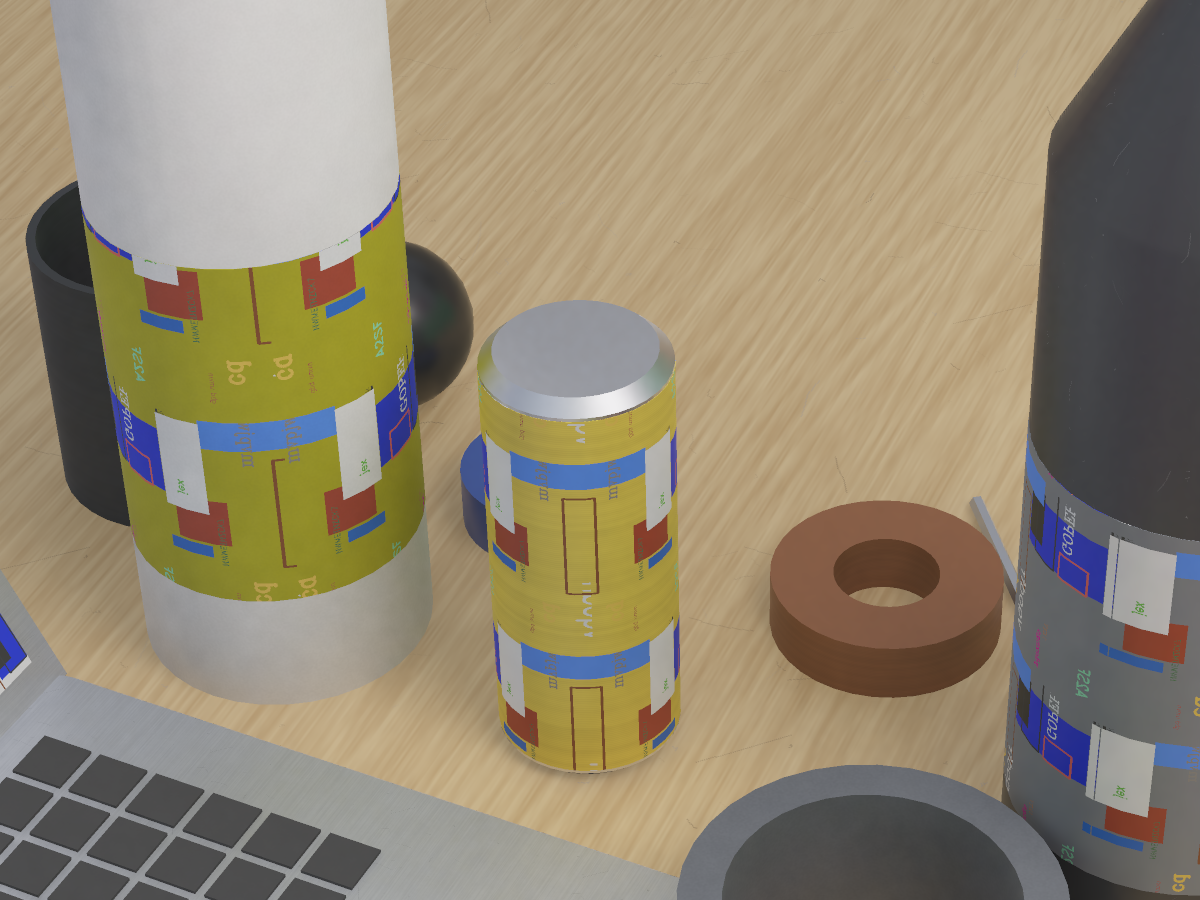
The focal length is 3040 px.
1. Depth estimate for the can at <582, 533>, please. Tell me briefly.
In this image, the depth of the can at <582, 533> is roughly 32.0 inches.
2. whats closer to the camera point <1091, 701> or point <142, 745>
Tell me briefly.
Between point <1091, 701> and point <142, 745>, the one that comes first in depth is point <1091, 701>.
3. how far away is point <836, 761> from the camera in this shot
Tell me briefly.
The distance from the camera to point <836, 761> is 34.4 inches.
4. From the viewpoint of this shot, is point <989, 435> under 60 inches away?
yes
